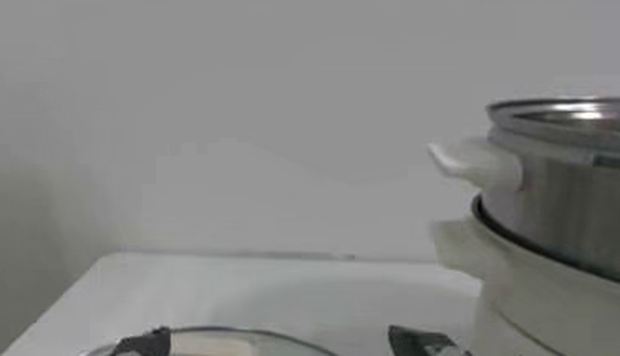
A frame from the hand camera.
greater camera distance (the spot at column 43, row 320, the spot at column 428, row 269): The spot at column 428, row 269.
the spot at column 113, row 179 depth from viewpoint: 68.2 centimeters.
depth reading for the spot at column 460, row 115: 67.0 centimeters.
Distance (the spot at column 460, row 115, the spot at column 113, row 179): 43.6 centimeters.
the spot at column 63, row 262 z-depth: 70.8 centimeters.
